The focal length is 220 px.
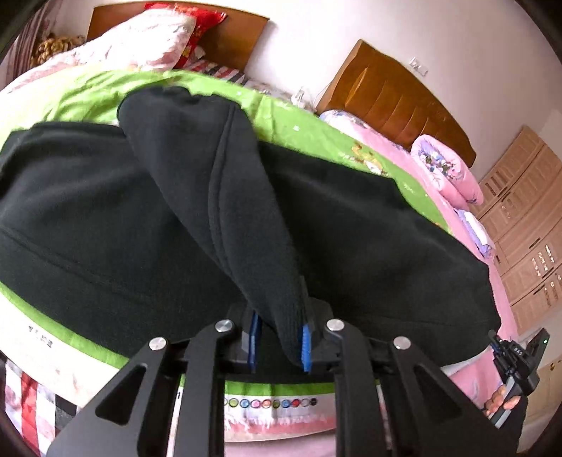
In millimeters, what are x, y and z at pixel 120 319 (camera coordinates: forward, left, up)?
(86, 86, -48)

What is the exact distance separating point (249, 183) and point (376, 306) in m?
0.156

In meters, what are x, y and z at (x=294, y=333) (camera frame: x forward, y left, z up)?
(0.084, -0.006, -0.044)

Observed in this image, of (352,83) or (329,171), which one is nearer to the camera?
(329,171)

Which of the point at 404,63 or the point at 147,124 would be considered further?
the point at 404,63

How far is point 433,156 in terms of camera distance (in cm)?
122.0

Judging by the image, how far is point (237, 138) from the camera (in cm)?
18.4

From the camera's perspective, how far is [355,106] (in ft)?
4.199

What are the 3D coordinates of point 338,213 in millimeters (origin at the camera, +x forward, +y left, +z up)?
(228, -61, 16)

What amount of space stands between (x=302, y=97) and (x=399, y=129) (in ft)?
2.576

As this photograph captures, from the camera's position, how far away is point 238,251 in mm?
111

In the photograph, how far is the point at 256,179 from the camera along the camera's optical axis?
14.1 centimetres

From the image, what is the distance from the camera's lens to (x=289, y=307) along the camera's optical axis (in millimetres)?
90

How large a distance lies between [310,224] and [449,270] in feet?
0.870

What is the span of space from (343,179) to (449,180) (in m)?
1.389

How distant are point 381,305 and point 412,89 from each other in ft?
5.717

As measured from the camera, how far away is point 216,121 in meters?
0.195

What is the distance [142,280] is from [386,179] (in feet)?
1.119

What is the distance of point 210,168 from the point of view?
15.6cm

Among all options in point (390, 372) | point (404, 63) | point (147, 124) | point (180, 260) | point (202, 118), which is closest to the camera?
point (390, 372)

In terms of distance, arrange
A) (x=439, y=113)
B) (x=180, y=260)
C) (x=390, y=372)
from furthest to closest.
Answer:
(x=439, y=113), (x=180, y=260), (x=390, y=372)

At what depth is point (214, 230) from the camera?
12.5cm

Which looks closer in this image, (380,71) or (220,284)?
(220,284)
